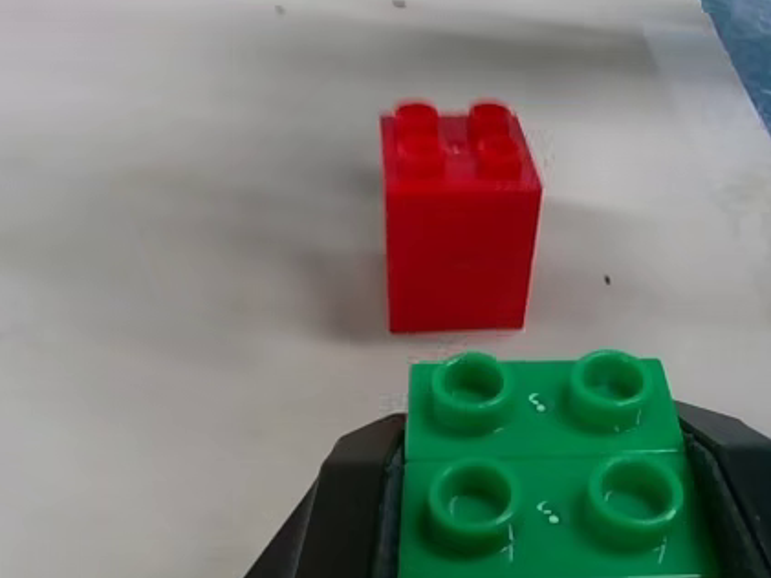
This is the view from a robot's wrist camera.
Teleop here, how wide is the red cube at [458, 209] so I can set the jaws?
About 3.0 centimeters across.
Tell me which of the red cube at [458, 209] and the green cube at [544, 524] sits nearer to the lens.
The green cube sits closer.
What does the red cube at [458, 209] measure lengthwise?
Looks like 4.6 centimeters.
